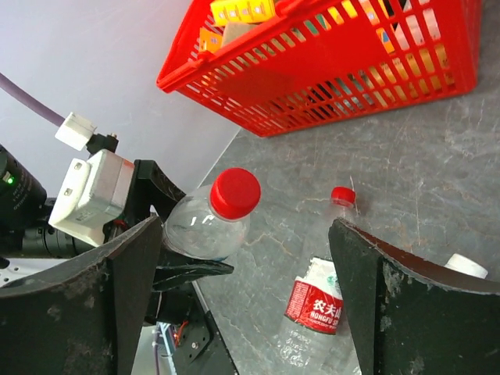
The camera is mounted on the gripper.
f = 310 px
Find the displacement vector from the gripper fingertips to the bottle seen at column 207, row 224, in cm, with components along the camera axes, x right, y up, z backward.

(-3.0, -1.0, -8.8)

